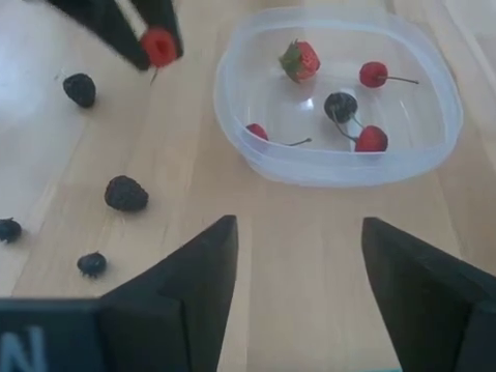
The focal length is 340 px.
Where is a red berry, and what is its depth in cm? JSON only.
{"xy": [156, 40], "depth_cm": 20.8}
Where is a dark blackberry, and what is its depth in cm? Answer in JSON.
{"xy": [7, 230], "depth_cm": 20.4}
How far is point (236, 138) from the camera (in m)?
0.218
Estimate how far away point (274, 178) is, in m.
0.247
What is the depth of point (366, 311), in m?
0.196
